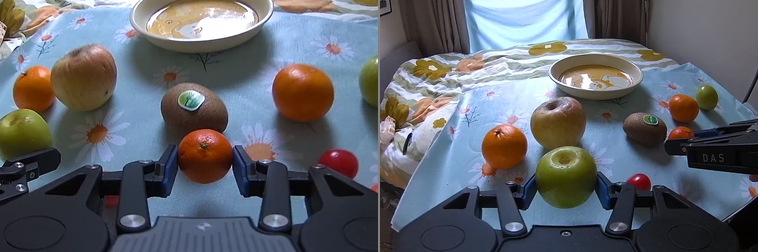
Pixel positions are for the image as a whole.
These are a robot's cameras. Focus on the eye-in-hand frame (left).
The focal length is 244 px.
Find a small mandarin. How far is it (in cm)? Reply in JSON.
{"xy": [205, 155], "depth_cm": 12.2}
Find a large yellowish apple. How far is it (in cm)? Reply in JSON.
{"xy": [83, 77], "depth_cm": 20.8}
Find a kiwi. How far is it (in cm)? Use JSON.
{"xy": [194, 112], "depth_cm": 18.9}
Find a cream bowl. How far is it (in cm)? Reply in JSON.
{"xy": [200, 44], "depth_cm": 26.3}
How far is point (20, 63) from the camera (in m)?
0.323
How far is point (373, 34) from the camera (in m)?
0.311
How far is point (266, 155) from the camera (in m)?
0.194
